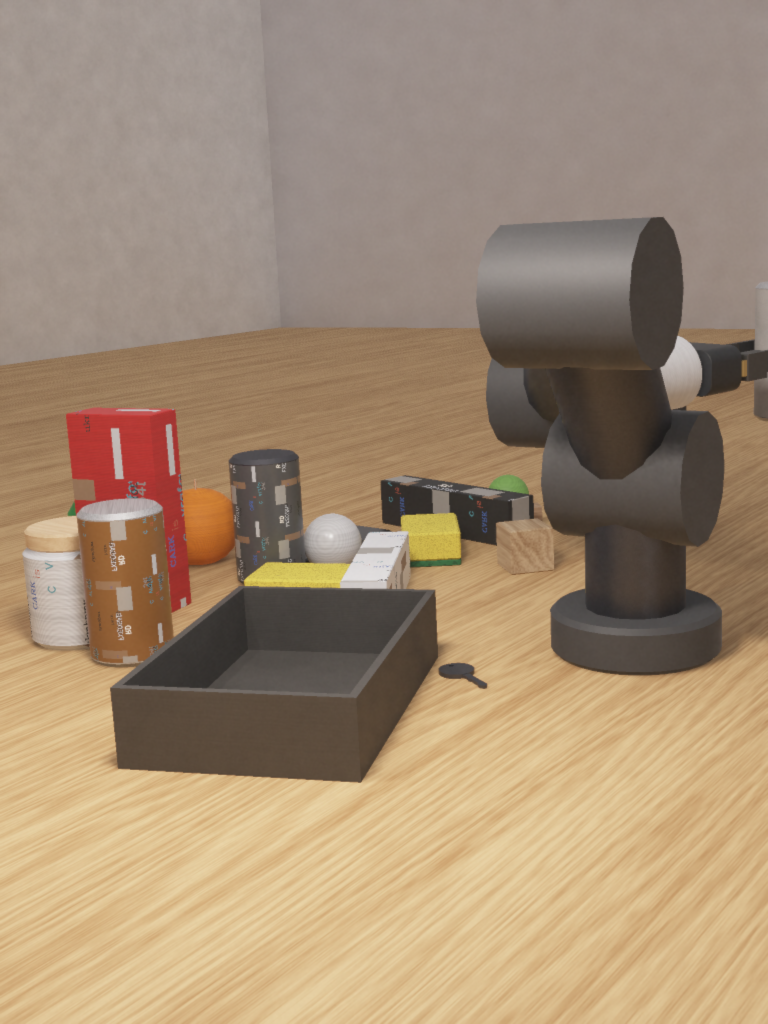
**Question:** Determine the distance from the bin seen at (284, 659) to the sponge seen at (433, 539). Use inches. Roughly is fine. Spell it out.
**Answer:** Twelve inches

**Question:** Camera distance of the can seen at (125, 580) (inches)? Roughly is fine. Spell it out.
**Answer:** Thirty-nine inches

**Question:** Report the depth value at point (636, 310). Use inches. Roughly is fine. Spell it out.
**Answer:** Thirty-two inches

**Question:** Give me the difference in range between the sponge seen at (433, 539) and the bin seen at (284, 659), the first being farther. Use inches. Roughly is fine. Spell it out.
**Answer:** Ten inches

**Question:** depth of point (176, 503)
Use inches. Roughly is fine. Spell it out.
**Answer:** Forty-five inches

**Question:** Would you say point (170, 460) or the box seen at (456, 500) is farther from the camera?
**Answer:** The box seen at (456, 500)

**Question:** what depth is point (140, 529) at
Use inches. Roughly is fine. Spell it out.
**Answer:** Thirty-nine inches

